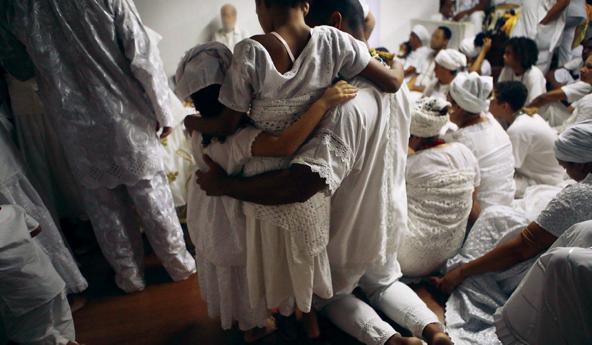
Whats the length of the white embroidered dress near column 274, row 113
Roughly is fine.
1.0 m
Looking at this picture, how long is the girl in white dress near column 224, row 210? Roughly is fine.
1.0 m
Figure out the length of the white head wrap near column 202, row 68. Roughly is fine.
0.2 m
